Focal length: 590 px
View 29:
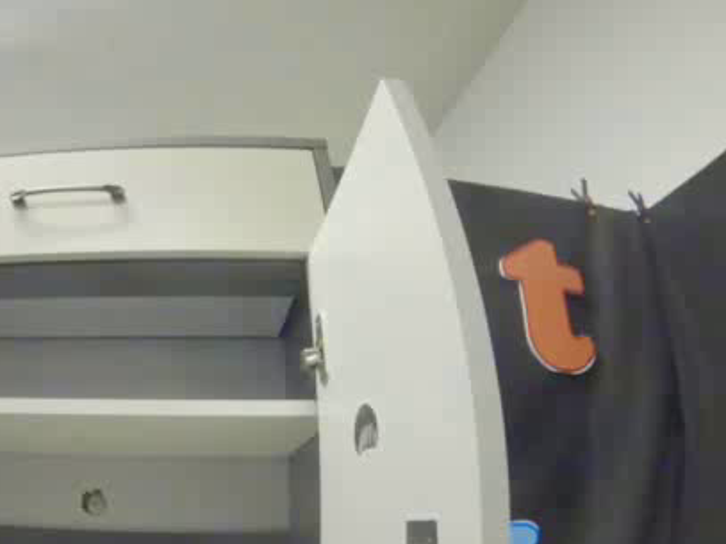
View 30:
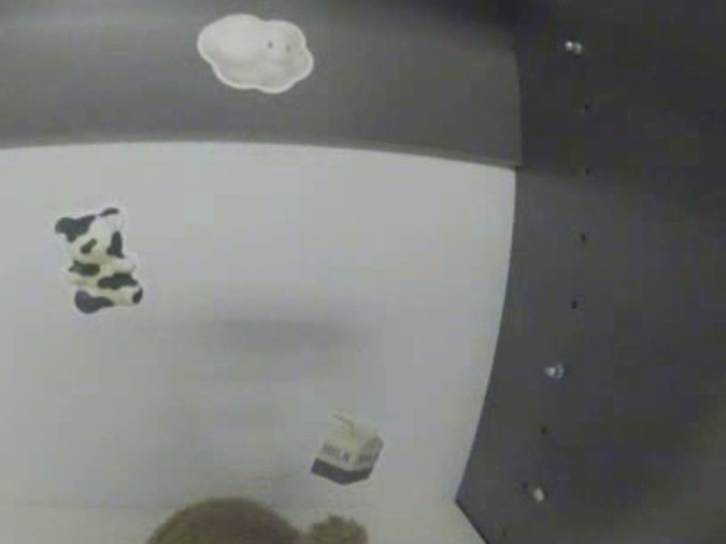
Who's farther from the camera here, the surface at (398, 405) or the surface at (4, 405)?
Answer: the surface at (398, 405)
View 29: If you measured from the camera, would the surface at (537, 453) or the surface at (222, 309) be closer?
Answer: the surface at (222, 309)
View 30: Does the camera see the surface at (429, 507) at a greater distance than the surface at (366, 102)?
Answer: yes
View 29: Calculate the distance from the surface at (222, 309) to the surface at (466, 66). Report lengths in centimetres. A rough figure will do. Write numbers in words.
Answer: two hundred seventy centimetres
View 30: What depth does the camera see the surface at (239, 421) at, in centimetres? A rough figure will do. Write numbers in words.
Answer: twenty-seven centimetres
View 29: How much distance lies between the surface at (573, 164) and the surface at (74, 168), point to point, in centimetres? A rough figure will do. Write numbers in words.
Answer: one hundred ninety-nine centimetres
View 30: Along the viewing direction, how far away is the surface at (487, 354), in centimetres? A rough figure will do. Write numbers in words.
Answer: thirty centimetres
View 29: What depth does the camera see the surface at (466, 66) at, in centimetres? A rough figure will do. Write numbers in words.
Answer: two hundred eighty-nine centimetres
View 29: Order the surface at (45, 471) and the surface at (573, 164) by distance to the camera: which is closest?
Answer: the surface at (45, 471)
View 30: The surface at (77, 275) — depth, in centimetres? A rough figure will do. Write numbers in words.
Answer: twenty-three centimetres
